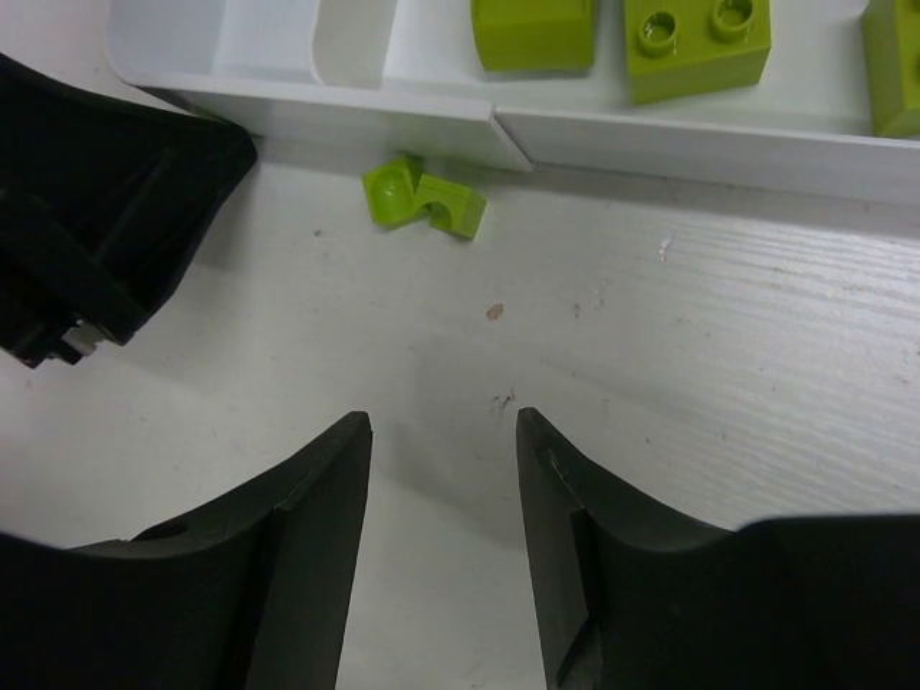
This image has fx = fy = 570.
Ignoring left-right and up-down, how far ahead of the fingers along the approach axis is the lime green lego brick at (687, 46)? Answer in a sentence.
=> Counting only the direction the gripper points, the lime green lego brick at (687, 46) is ahead of the jaw tips by 5.7 cm.
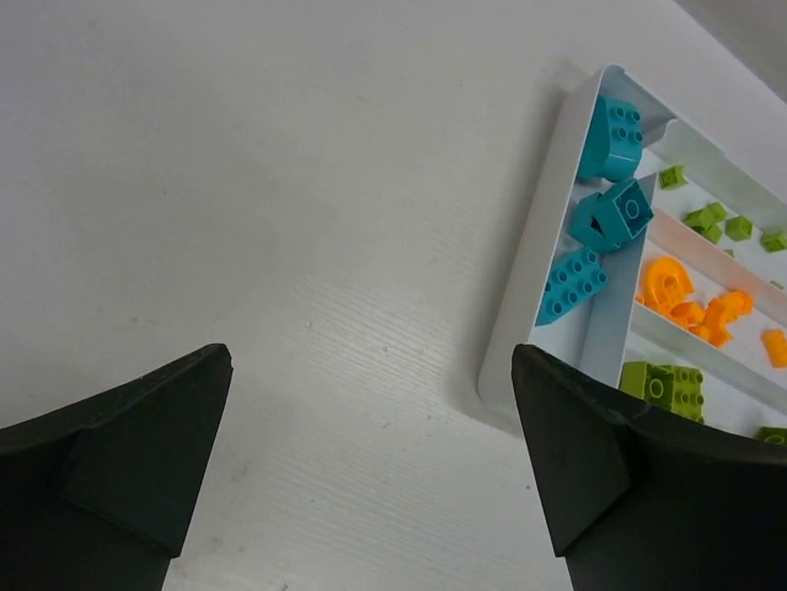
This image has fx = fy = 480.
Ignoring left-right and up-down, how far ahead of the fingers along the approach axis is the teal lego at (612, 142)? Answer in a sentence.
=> Counting only the direction the gripper points, the teal lego at (612, 142) is ahead of the jaw tips by 21.7 cm.
